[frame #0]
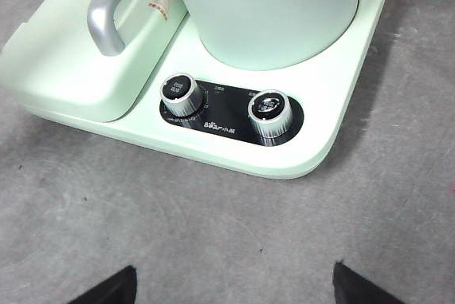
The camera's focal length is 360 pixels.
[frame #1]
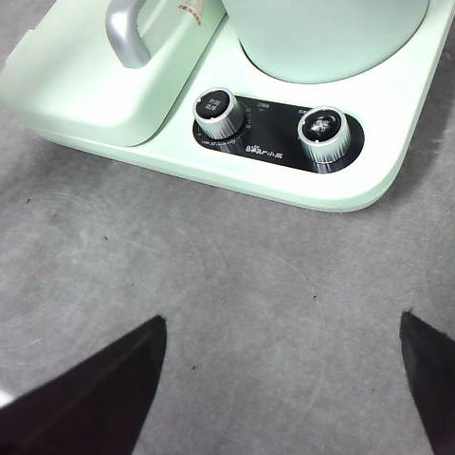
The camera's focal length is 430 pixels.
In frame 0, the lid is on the left.
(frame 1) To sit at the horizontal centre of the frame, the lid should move right.
